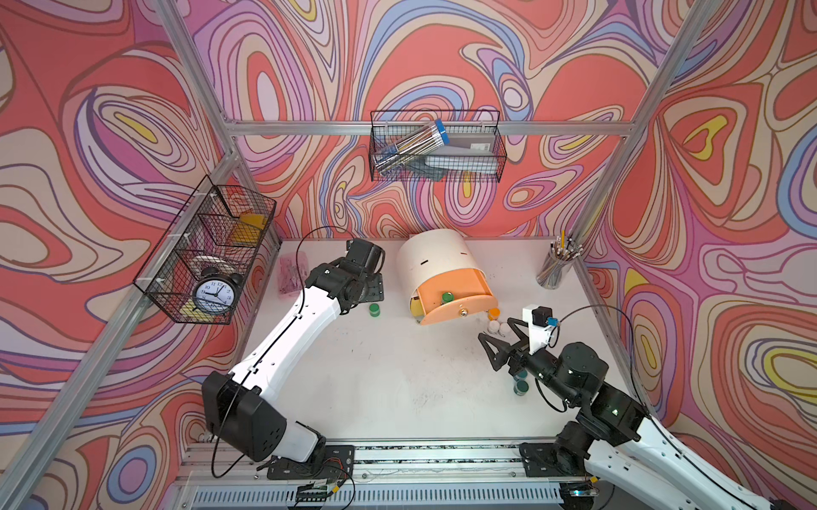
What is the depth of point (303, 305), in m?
0.496
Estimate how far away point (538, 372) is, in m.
0.600
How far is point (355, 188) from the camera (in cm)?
109.3
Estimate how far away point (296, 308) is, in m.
0.494
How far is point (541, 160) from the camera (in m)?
1.025
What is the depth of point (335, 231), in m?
1.235
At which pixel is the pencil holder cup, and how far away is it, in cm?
(563, 252), 96.5 cm
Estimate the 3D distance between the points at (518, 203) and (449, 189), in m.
0.268
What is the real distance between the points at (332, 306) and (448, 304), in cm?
32.8
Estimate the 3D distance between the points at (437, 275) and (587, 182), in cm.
68.6
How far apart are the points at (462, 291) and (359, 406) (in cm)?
42.6
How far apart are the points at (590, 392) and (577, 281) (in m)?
0.665
